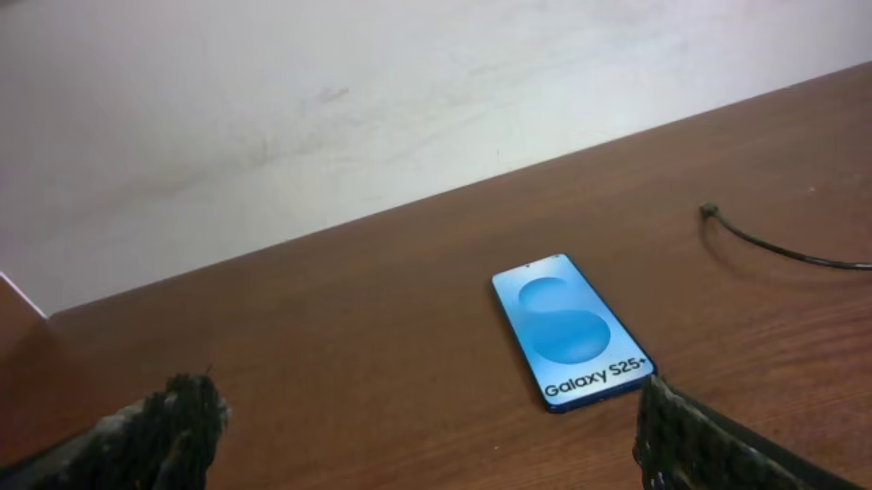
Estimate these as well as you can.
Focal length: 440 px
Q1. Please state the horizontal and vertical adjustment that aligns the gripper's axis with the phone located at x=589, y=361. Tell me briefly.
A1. Shift 10.4 centimeters right and 13.0 centimeters down.

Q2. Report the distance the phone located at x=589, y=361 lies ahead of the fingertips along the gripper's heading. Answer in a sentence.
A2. Ignoring sideways offset, the phone located at x=589, y=361 is ahead of the fingertips along the gripper's axis by 16.4 centimeters.

